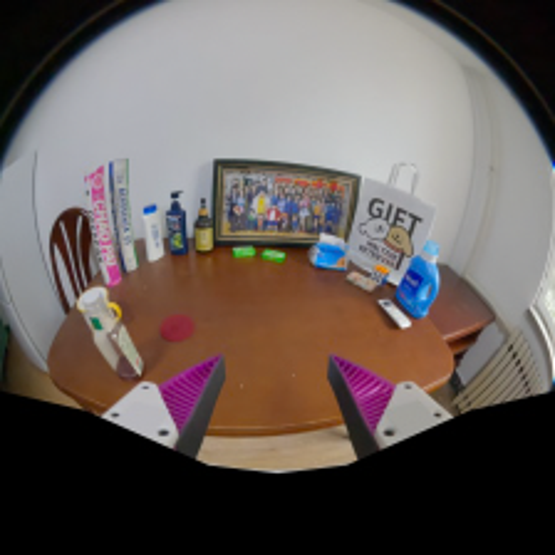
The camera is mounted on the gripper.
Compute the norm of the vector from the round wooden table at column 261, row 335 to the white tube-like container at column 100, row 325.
34.9 cm
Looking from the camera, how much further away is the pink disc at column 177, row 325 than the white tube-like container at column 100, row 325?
22.1 cm
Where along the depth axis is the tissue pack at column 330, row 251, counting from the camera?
76.4 cm
